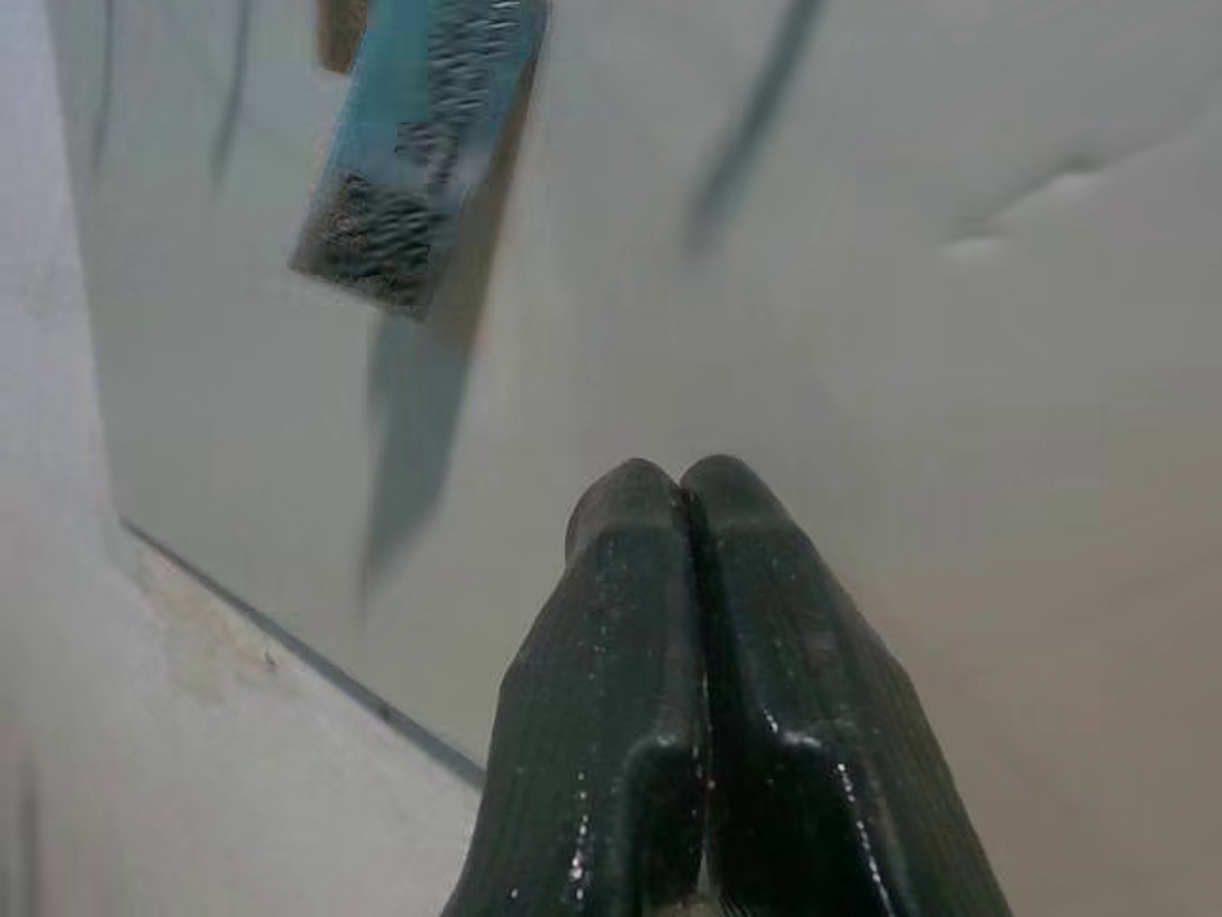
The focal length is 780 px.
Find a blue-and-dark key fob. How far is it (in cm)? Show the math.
Location: (415, 146)
Endpoints: (340, 118), (491, 162)
Apparent span = √((491 − 340)² + (162 − 118)²) = 157 px
Actual span ≈ 2.1 cm
Depth = focal length × actual span / apparent span = 780 × 2.1 / 157 = 10.4 cm
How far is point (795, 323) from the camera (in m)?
0.092
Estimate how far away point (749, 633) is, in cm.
6.7
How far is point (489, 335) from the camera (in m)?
0.123
